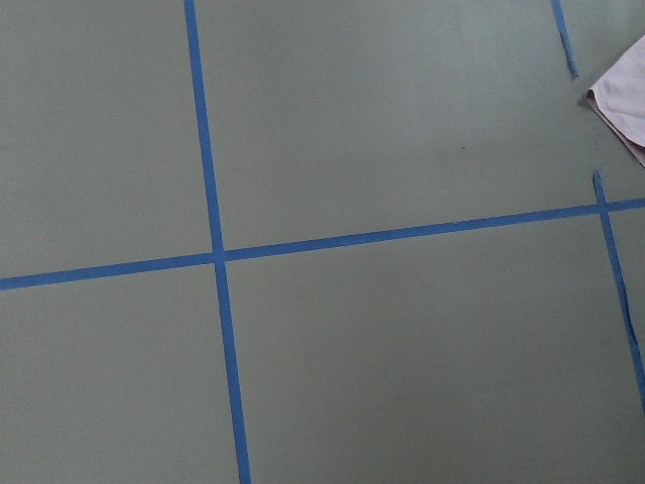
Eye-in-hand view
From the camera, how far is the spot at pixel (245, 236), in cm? 44.1
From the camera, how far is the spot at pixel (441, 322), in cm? 45.5
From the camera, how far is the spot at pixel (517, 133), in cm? 49.6
